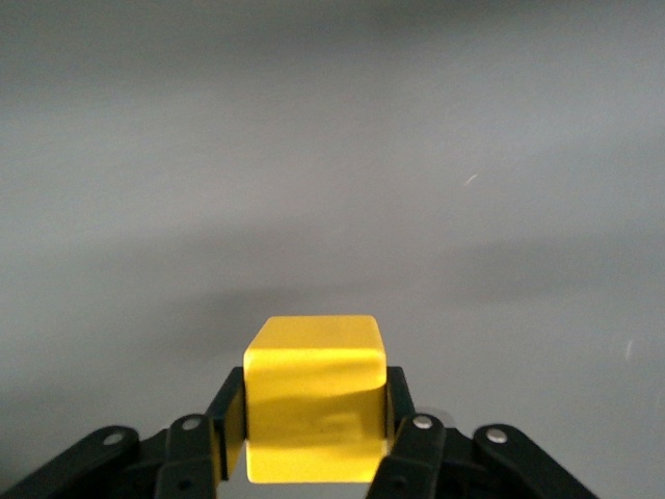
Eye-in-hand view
distance from camera to point [456, 151]? Round it.
=> About 33 cm.
Depth-wise, which is further back, point [120, 158] or point [369, 420]?
=> Point [120, 158].
From the camera, how far is point [223, 342]? Round it.
=> About 39 cm.
how far away is point [223, 342] from point [456, 151]
Round it.
=> About 27 cm.
